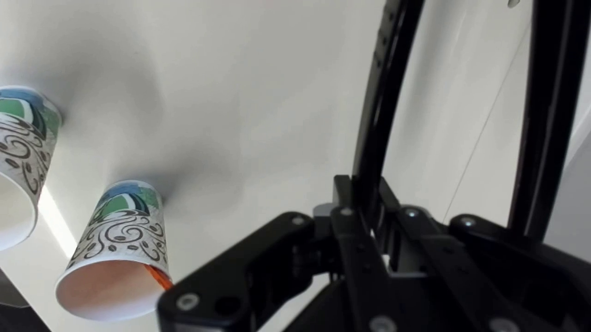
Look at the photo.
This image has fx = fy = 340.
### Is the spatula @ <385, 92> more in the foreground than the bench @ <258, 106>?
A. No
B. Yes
B

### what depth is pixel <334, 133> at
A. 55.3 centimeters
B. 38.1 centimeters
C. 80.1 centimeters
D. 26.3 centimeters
B

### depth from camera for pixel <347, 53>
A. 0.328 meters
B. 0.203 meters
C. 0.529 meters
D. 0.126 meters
A

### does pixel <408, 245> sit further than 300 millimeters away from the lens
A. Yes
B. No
B

